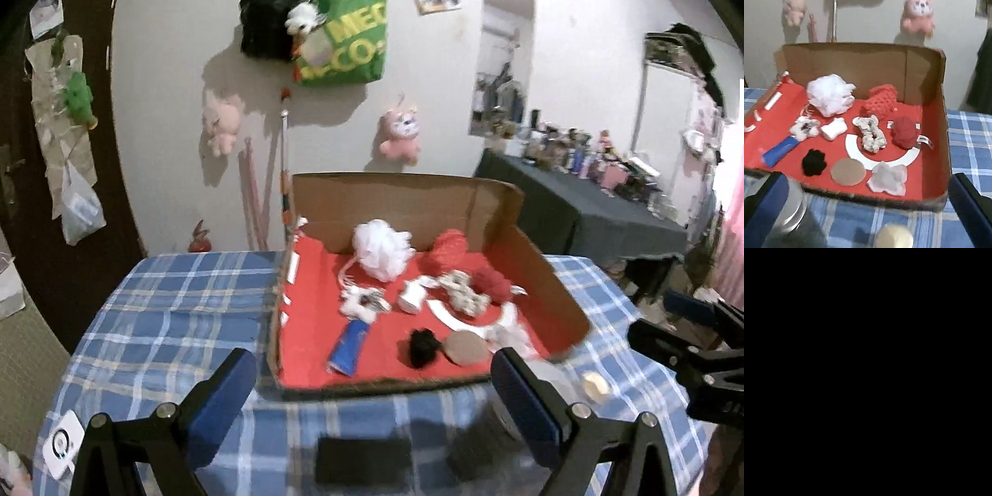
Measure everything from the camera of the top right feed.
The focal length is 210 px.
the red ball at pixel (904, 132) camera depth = 363 mm.
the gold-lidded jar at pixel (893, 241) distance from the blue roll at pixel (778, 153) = 257 mm.
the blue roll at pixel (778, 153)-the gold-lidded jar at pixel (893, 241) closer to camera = The gold-lidded jar.
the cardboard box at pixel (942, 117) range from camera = 333 mm.
